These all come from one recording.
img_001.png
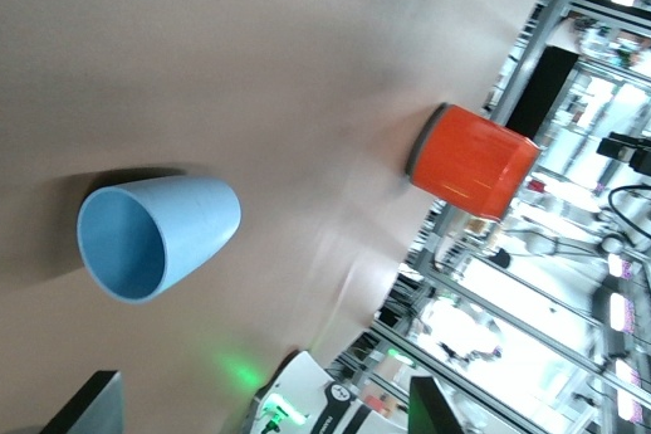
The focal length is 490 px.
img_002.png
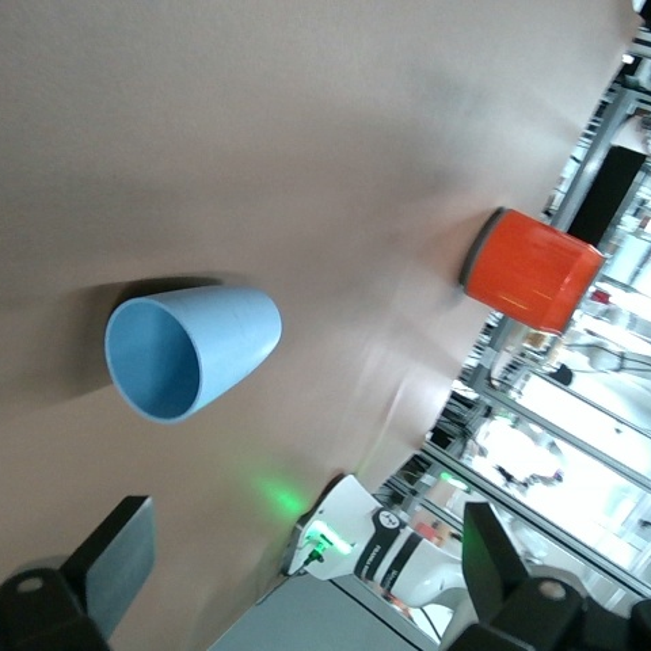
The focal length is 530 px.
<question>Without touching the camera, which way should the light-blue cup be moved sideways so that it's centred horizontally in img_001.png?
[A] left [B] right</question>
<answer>[B] right</answer>
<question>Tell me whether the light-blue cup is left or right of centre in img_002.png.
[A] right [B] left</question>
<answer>[B] left</answer>
